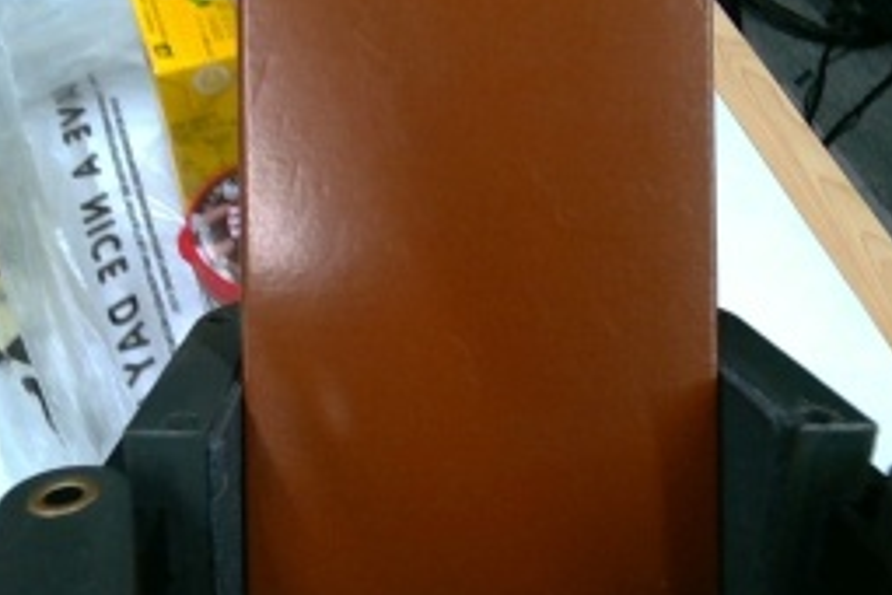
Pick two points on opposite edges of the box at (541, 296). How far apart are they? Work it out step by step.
Physical size: about 4.8 cm
Opposite edges: (247, 300), (712, 294)
Apparent size = sqrt((712 - 247)^2 + (300 - 294)^2) = 465 px
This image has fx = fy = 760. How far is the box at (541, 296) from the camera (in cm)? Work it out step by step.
Depth = focal length * physical size / apparent size = 760 * 4.8 / 465 = 7.8 cm
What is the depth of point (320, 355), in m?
0.078
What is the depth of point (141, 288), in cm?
35.9
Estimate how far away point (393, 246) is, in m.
0.078
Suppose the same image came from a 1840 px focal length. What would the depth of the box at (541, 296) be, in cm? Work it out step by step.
Depth = focal length * physical size / apparent size = 1840 * 4.8 / 465 = 19.0 cm
